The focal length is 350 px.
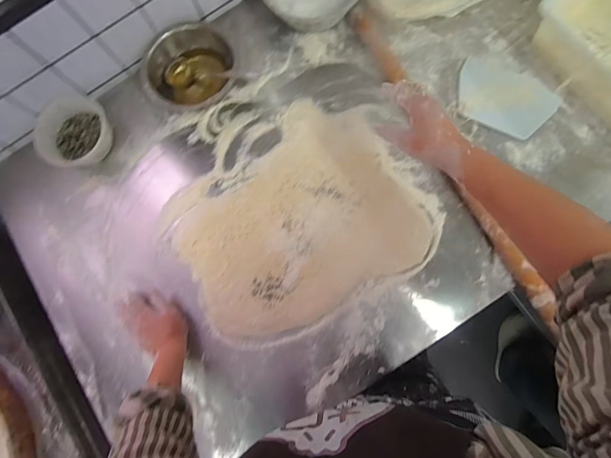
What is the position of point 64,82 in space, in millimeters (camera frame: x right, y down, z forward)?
(-489, -297, 703)

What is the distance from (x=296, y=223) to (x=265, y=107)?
0.256 meters

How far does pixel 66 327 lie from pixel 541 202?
804 mm

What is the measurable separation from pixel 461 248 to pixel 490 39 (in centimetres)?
43.6

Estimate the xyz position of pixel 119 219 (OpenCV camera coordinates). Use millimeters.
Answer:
(-381, -20, 712)

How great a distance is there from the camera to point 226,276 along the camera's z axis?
26.34 inches

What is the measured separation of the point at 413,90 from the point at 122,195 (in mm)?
590

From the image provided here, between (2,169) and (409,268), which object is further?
(2,169)

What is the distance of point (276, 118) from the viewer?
72.0cm

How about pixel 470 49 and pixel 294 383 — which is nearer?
pixel 294 383

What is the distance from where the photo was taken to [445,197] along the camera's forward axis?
2.202 feet

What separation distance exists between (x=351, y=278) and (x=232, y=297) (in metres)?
0.227

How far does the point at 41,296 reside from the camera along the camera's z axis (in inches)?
27.10

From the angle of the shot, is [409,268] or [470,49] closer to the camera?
[409,268]

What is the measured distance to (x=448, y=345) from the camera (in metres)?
1.325

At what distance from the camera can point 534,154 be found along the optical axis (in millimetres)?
673

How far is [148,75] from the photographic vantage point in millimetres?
694

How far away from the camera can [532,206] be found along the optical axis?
35.3cm

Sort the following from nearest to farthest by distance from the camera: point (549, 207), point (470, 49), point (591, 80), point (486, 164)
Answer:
point (549, 207) < point (486, 164) < point (591, 80) < point (470, 49)

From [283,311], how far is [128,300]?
0.283 meters

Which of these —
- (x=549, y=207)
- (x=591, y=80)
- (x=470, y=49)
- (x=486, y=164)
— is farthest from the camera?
(x=470, y=49)

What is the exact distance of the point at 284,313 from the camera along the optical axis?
2.123 ft

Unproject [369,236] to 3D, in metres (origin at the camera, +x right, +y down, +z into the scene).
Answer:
(0.121, 0.015, 0.665)
